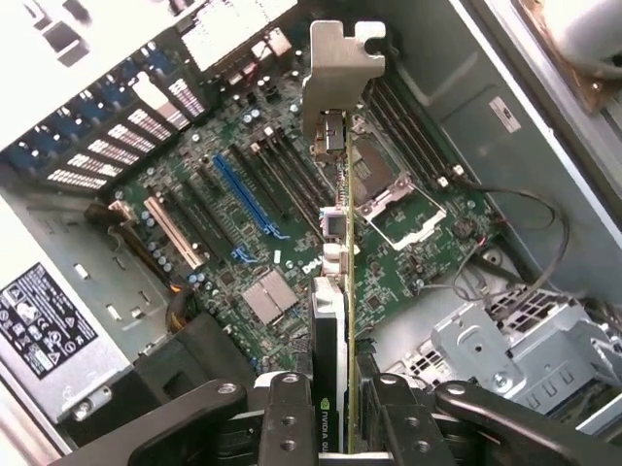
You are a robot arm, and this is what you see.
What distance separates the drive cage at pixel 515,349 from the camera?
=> Its depth is about 337 millimetres.
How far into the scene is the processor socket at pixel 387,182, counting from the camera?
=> I'd say 403 millimetres.
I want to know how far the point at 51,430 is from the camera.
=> It's 256 millimetres away.
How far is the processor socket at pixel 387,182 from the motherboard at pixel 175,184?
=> About 222 millimetres.
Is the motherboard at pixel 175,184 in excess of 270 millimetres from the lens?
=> Yes
